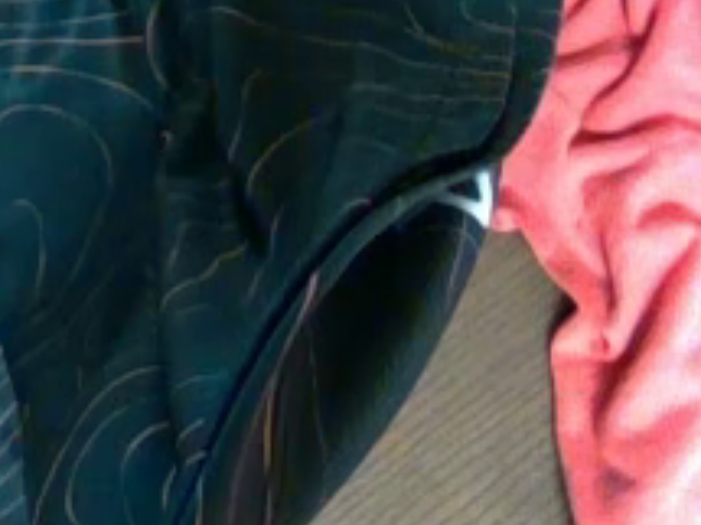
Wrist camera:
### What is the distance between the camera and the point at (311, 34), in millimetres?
362 mm

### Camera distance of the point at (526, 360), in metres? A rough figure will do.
0.39 m

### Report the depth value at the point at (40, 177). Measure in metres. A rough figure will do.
0.38 m

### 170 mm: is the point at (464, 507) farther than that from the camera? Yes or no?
yes

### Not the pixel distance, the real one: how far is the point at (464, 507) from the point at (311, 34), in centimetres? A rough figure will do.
17 cm

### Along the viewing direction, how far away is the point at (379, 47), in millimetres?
356 mm

